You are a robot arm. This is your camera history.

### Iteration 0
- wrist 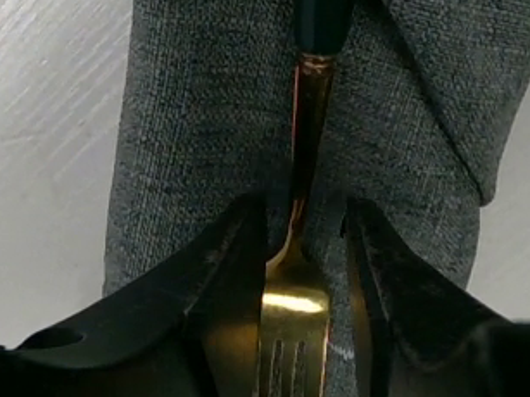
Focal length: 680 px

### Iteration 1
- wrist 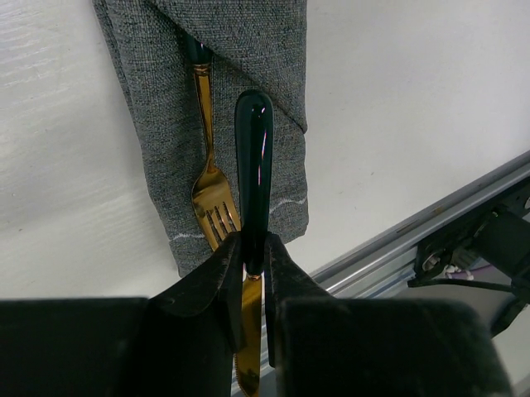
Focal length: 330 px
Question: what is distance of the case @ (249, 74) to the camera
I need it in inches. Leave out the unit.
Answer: 5.4

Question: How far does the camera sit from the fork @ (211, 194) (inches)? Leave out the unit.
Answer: 6.8

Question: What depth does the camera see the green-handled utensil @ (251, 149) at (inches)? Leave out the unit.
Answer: 4.7

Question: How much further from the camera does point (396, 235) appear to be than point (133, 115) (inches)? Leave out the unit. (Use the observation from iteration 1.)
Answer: 7.1

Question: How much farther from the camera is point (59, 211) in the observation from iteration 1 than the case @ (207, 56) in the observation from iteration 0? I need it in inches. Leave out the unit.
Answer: 1.1

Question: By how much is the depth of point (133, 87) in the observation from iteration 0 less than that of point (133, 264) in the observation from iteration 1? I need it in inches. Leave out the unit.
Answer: 2.3

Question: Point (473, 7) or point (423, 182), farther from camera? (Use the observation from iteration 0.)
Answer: point (423, 182)

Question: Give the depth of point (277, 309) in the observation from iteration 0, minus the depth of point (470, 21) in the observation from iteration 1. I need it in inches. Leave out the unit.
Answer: -2.3

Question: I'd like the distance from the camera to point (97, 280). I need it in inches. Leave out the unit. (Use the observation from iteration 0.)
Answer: 7.4

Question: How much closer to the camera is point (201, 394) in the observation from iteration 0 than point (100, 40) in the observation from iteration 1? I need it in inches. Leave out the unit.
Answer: 1.6

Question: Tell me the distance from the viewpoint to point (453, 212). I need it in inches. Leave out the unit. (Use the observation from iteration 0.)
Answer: 5.8

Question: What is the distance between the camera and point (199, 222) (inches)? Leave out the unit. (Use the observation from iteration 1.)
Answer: 6.8

